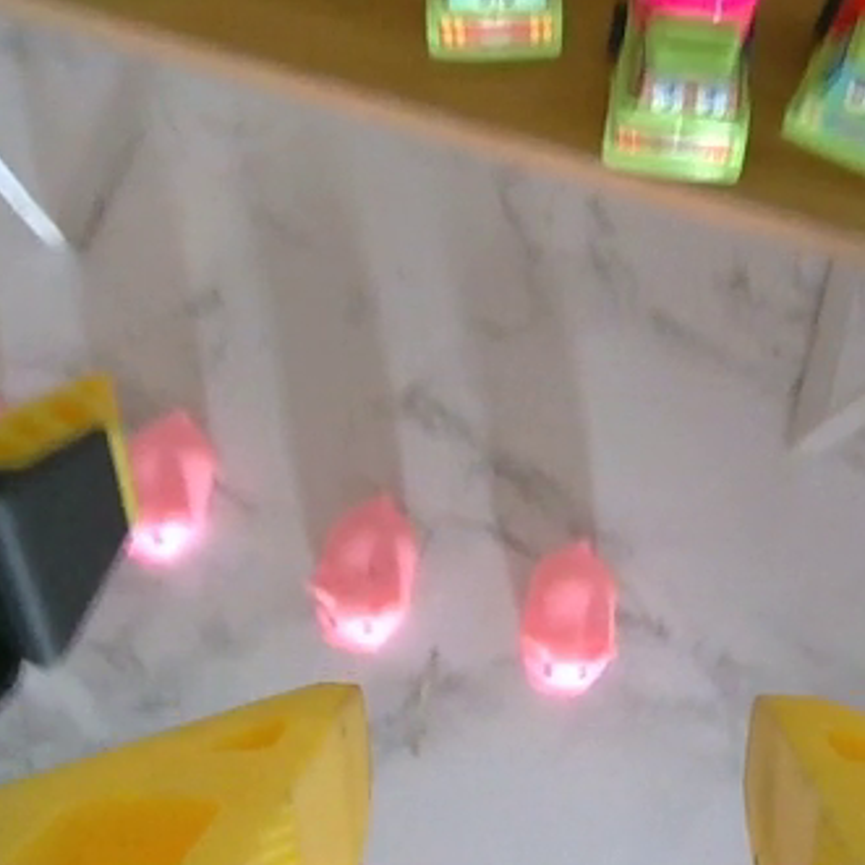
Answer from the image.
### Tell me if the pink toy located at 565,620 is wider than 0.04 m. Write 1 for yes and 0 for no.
0

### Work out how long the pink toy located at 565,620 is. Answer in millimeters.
48 mm

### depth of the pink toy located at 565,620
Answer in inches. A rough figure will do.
13 in

